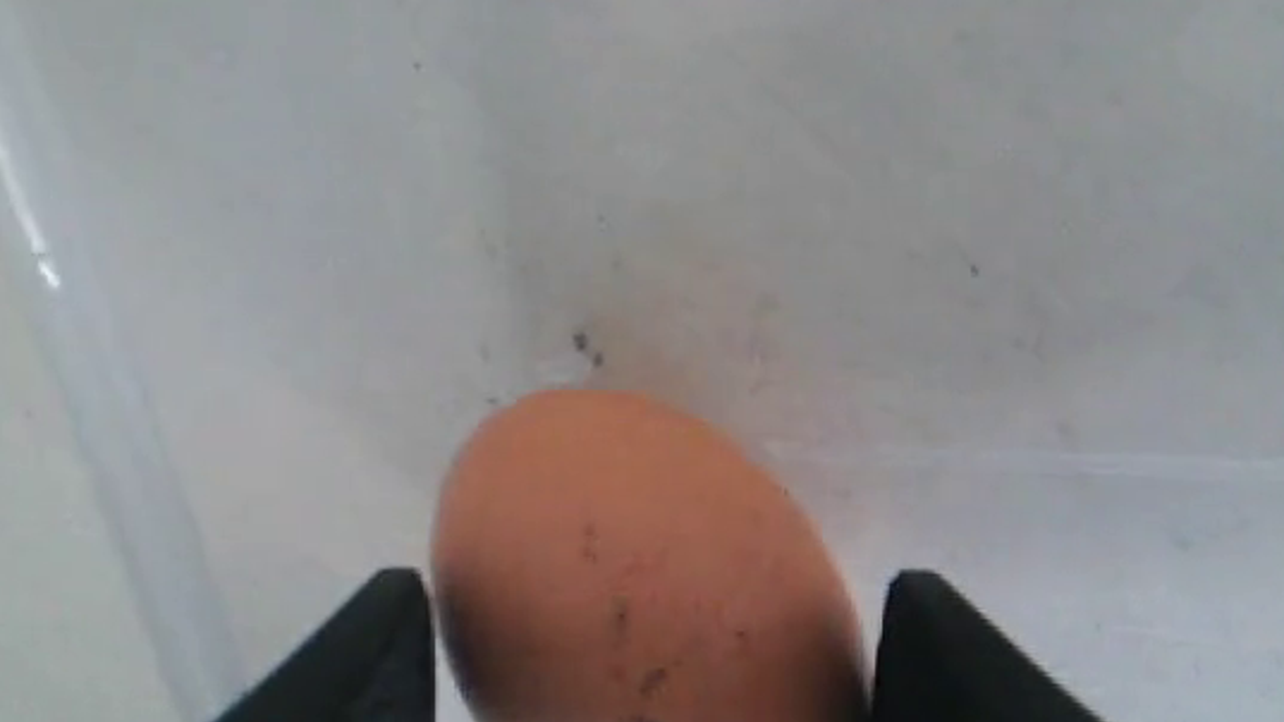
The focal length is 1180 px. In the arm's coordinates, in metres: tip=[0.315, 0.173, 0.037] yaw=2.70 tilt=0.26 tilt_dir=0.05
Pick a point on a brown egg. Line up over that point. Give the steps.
Brown egg: at (644, 627)
Spot straight below the gripper: (660, 653)
Error right in the picture ≈ -0.001 m
Error up in the picture ≈ 0.006 m
Picture right, in the arm's axes = (cos(yaw), sin(yaw)) = (cos(2.70), sin(2.70)) = (-0.904, 0.427)
Picture up, in the arm's axes = (-sin(yaw), cos(yaw)) = (-0.427, -0.904)
Move = error right × picture right + error up × picture up = -0.001 × (-0.904, 0.427) + 0.006 × (-0.427, -0.904) = (-0.002, -0.006) m
Goal = tip + move = (0.315, 0.173) + (-0.002, -0.006) = (0.313, 0.167) m
Distance to move = √((-0.002)² + (-0.006)²) = 0.006 m
Lined up before the move (within 0.02 m)? 0.006 < 0.02, so yes
